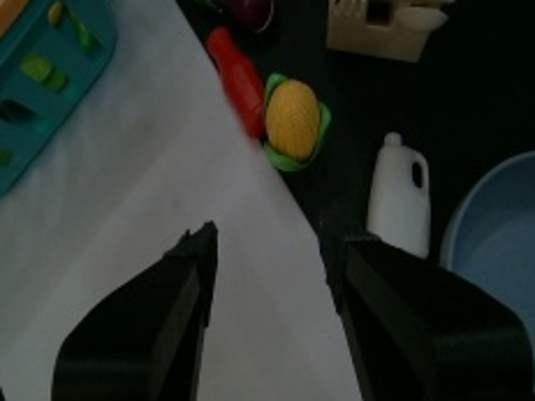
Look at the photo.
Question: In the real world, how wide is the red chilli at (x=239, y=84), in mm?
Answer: 25 millimetres

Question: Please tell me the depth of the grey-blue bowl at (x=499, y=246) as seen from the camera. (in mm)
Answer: 234 millimetres

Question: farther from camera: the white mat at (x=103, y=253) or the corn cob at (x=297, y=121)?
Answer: the white mat

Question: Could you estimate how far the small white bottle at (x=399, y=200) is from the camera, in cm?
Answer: 22.3 centimetres

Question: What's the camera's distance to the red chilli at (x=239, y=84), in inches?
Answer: 10.0 inches

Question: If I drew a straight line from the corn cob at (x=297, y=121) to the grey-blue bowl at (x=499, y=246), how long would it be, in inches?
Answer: 5.8 inches

